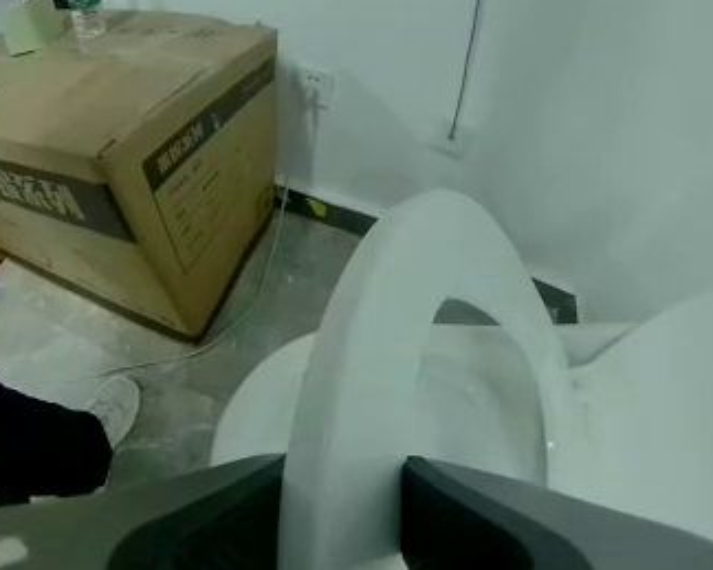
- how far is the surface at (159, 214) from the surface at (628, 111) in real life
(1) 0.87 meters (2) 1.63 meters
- (1) 0.87 meters
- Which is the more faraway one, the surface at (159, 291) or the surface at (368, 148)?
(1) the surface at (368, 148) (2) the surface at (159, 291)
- (1) the surface at (368, 148)
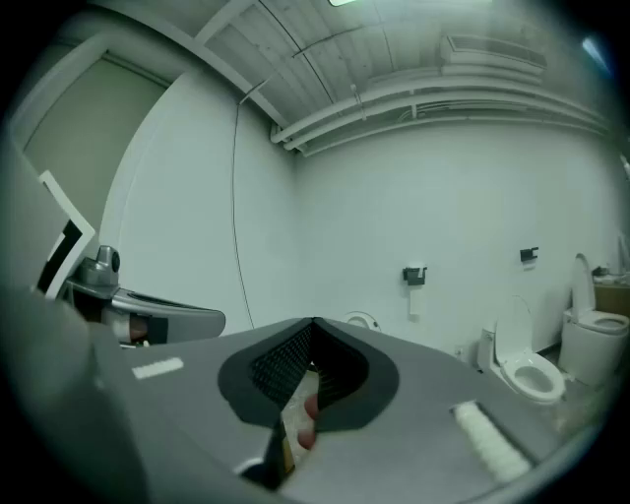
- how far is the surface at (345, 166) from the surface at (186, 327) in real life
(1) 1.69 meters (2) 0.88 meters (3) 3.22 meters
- (1) 1.69 meters
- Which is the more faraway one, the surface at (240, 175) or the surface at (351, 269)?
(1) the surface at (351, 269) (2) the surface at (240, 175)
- (1) the surface at (351, 269)
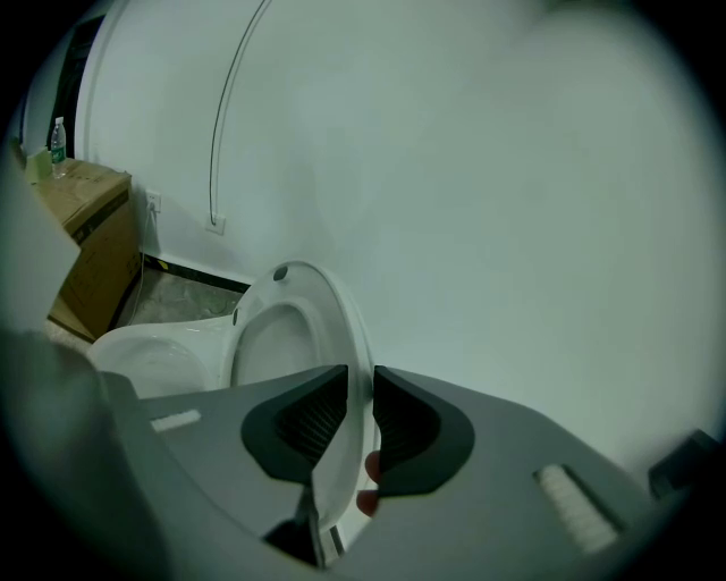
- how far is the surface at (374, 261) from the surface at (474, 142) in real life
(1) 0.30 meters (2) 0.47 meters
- (2) 0.47 meters
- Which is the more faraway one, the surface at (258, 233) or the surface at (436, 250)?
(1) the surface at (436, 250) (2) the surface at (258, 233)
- (2) the surface at (258, 233)
